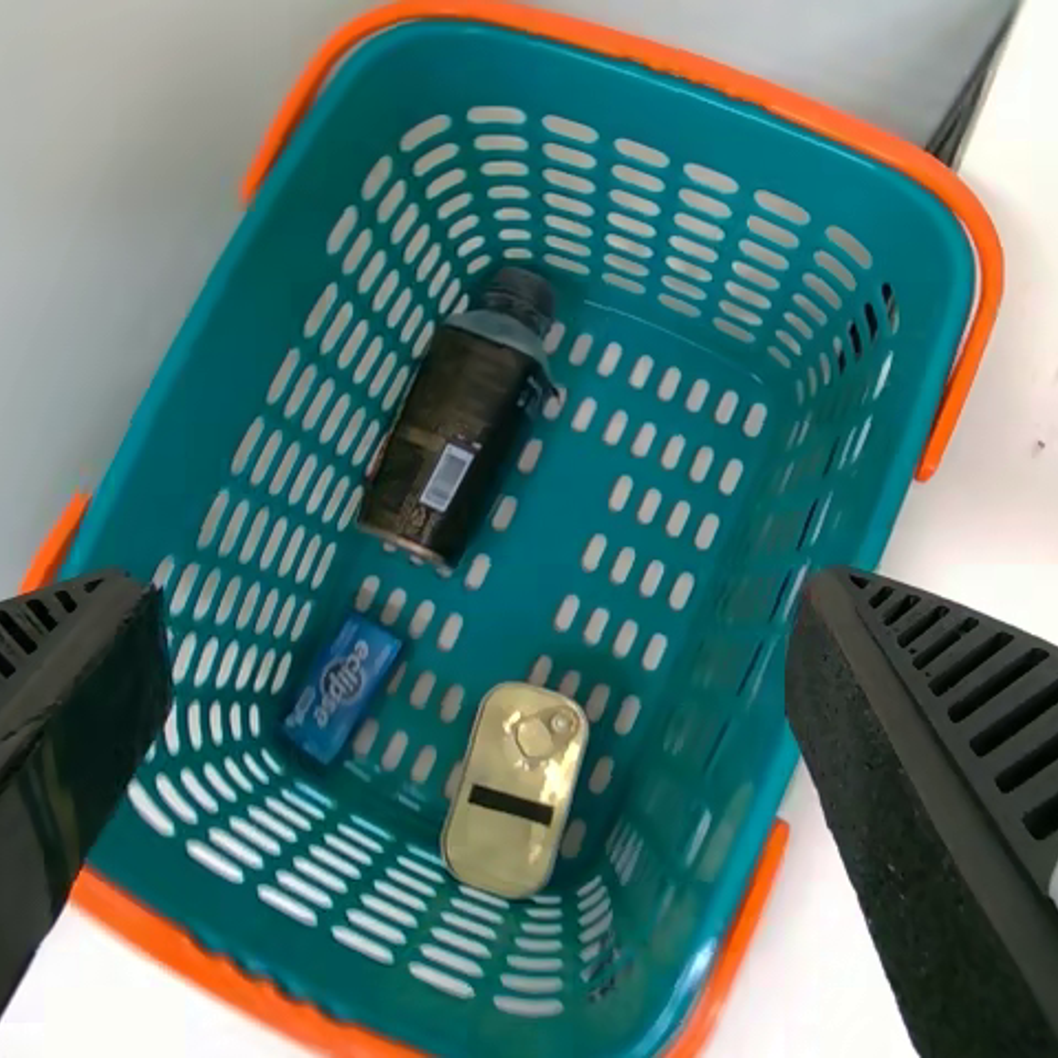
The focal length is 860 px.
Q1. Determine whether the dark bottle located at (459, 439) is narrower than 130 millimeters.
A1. Yes

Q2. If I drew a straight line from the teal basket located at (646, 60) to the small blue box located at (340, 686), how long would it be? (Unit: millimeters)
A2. About 336 millimeters

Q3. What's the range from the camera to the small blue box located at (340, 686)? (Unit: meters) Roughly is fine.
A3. About 0.47 meters

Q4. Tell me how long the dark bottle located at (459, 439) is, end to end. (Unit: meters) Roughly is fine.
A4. About 0.16 meters

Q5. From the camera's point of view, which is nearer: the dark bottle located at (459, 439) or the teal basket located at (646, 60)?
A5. The teal basket

